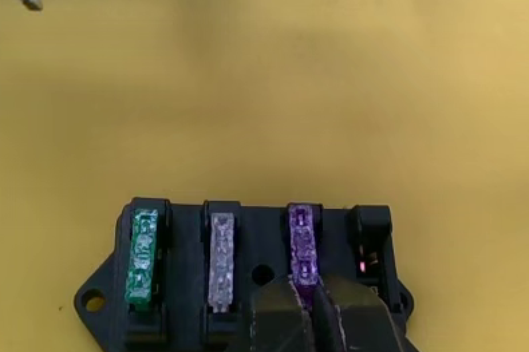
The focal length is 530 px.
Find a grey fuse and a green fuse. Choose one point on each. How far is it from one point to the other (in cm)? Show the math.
Grey fuse: pixel (221, 260), depth ≈ 11.5 cm
Green fuse: pixel (139, 260), depth ≈ 11.2 cm
Difference across the image ≈ 1.7 cm
Depth difference = 11.5 - 11.2 = 0.3 cm
Total distance = sqrt(difference across the image^2 + depth difference^2) = sqrt(1.7^2 + 0.3^2) = 1.7 cm
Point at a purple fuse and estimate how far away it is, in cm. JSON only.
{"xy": [303, 237], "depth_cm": 11.9}
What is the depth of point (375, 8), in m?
0.18
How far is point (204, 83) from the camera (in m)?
0.15
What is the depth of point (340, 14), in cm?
17.3
